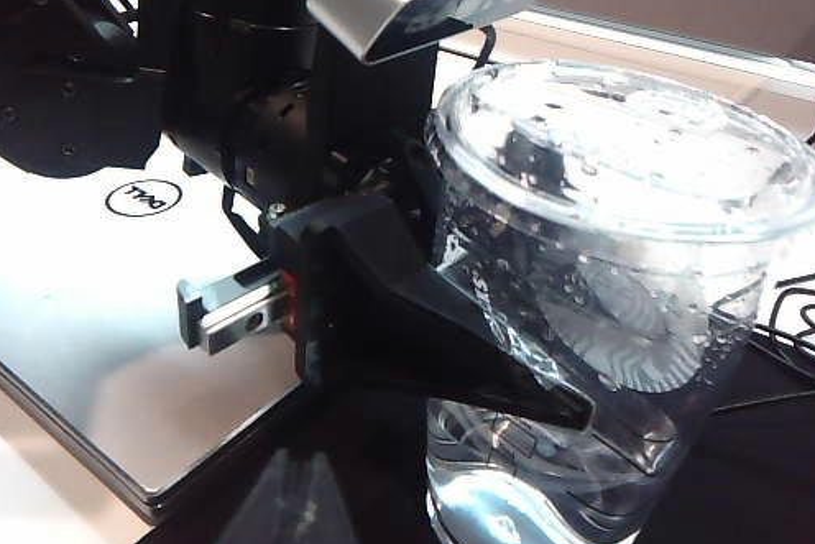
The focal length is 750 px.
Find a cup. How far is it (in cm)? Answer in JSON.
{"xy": [623, 204], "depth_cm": 16.0}
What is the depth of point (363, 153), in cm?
24.4
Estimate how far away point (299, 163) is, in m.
0.247
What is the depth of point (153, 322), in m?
0.317
